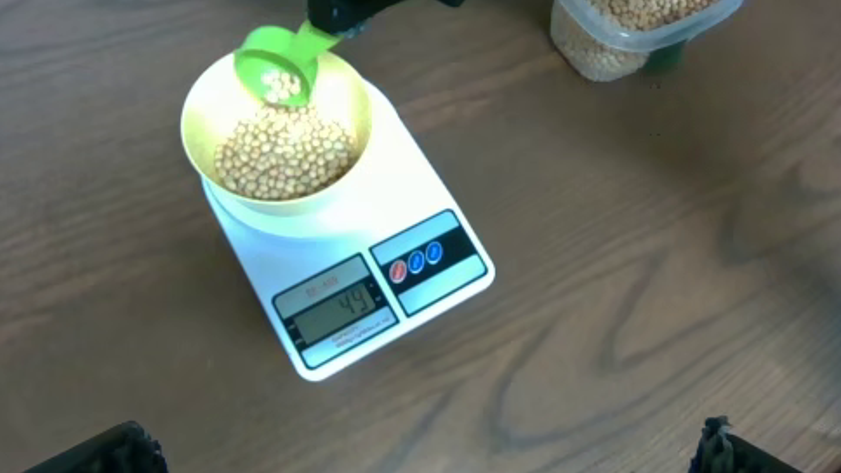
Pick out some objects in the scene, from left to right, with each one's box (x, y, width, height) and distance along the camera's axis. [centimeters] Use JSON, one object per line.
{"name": "pale yellow bowl", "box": [181, 54, 191, 162], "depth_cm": 37.1}
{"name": "white digital kitchen scale", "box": [202, 83, 293, 298], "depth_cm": 37.7}

